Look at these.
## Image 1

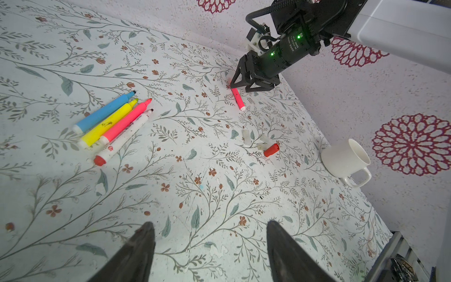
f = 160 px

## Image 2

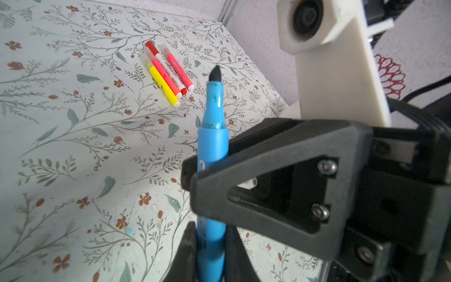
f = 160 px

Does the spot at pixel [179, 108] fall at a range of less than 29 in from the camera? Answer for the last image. yep
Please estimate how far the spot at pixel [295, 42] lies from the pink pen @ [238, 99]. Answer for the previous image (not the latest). about 7.5 in
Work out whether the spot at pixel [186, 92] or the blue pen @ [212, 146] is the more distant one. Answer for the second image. the spot at pixel [186, 92]
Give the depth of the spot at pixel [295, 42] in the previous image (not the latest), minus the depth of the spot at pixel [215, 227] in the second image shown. 9.2 in
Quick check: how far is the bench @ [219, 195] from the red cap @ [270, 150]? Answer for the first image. about 7.0 in
